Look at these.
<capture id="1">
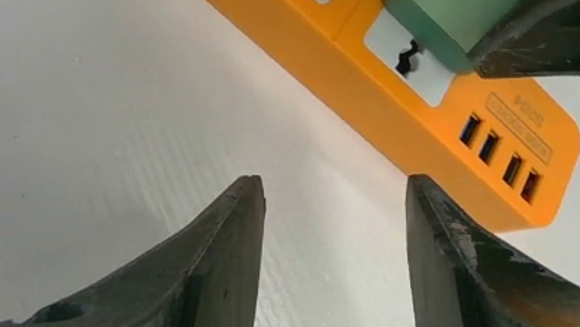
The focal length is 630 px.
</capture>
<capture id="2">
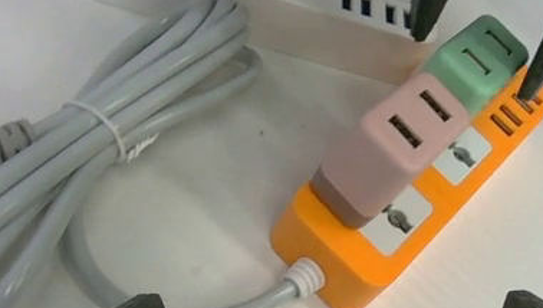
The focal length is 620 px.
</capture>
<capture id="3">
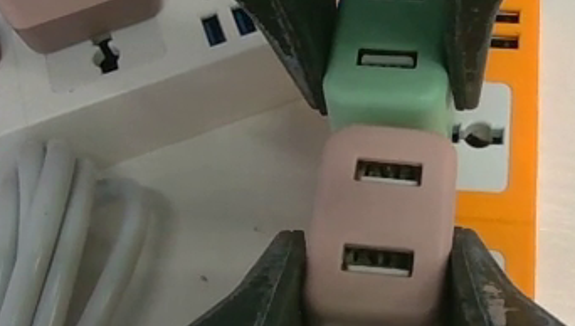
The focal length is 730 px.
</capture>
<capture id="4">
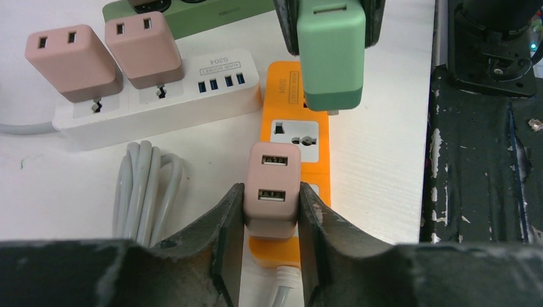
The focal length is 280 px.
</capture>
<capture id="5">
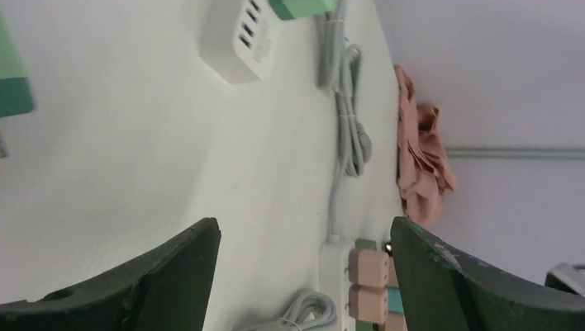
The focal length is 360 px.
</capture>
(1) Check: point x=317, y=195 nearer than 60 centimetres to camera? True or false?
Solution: True
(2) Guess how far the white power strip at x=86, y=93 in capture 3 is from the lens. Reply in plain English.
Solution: 21.5 centimetres from the camera.
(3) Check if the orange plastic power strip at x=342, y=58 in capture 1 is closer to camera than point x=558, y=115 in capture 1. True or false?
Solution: True
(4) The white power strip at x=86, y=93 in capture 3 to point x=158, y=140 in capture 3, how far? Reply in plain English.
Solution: It's about 2.8 centimetres.
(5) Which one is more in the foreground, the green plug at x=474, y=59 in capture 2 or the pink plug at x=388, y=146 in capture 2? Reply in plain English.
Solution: Looks like the pink plug.
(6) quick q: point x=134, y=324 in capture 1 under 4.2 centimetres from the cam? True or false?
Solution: False
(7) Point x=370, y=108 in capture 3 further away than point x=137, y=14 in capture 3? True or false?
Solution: False
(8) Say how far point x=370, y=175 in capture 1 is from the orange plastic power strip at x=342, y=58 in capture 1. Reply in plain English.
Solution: Estimated: 5.0 centimetres.
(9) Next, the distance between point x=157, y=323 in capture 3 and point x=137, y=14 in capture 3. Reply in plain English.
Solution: About 8.9 centimetres.
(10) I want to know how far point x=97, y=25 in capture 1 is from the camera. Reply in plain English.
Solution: Estimated at 18.7 centimetres.
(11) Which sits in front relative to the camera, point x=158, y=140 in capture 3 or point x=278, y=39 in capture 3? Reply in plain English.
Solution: That's point x=278, y=39 in capture 3.
